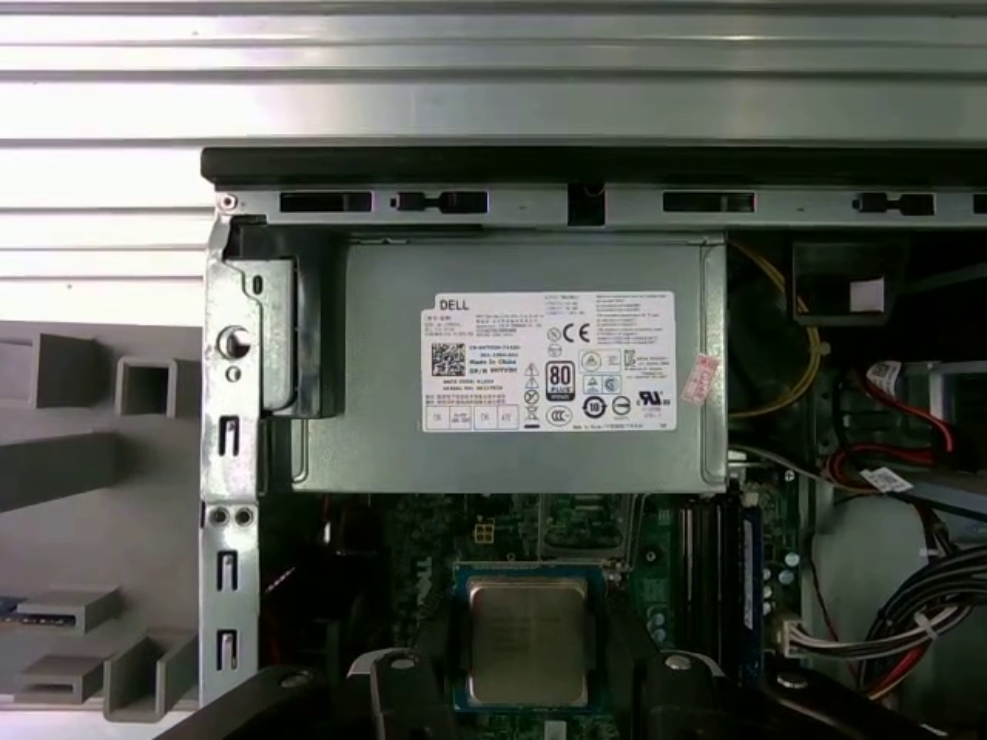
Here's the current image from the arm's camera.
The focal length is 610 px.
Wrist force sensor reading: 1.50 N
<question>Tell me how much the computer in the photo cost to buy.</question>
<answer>Can't tell from the photo.</answer>
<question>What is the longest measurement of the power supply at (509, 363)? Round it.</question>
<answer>~11 cm</answer>
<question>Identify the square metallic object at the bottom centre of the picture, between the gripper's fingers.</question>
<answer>It is a computer processor (CPU) seated on a motherboard.</answer>
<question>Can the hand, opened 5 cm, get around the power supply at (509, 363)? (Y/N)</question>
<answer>N</answer>
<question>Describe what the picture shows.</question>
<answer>A gripper is positioned over a processor inside an open desktop computer, with a labelled Dell power supply above it and cables to the right.</answer>
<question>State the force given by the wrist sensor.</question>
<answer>1.50 N</answer>
